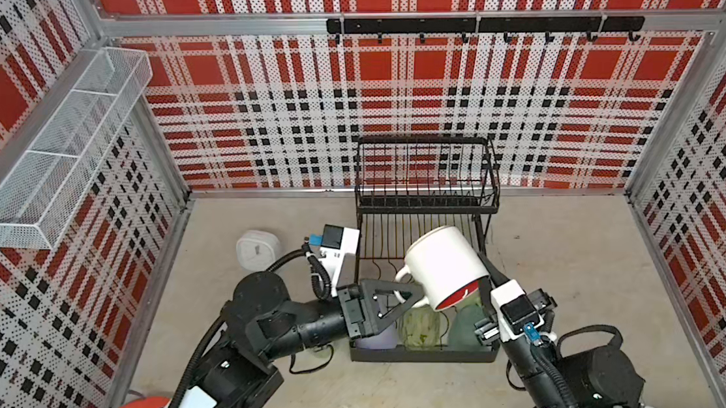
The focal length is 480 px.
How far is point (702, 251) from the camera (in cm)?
101.9
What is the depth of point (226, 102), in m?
1.077
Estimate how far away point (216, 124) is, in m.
1.129
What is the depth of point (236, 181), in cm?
126.8
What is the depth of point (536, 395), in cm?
55.8
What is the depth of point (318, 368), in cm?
60.7
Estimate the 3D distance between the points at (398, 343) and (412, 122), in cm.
52.3
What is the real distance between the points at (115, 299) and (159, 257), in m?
0.187
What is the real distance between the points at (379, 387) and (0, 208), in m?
0.659
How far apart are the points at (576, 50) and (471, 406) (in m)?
0.744
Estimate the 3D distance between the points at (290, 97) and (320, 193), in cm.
29.9
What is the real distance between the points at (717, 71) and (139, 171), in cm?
125.3
